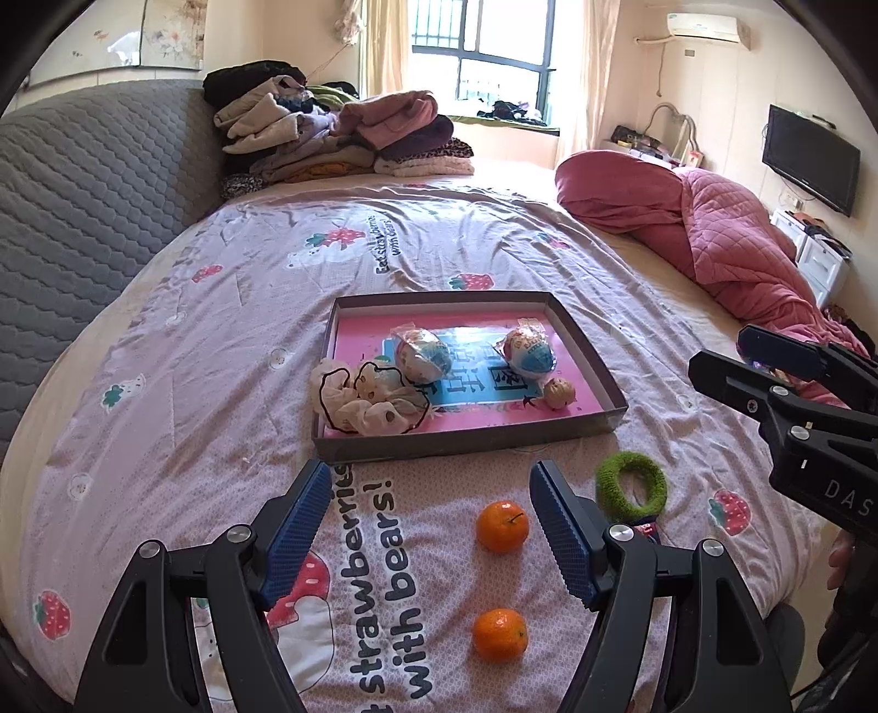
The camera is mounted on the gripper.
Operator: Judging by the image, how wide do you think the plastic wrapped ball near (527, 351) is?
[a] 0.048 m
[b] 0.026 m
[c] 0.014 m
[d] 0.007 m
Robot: a
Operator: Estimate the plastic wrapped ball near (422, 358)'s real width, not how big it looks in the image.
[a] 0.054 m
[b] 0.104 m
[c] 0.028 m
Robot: a
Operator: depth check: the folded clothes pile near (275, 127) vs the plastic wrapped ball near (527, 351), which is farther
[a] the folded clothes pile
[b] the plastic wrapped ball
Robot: a
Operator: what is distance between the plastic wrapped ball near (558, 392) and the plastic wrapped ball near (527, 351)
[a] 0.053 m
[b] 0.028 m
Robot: a
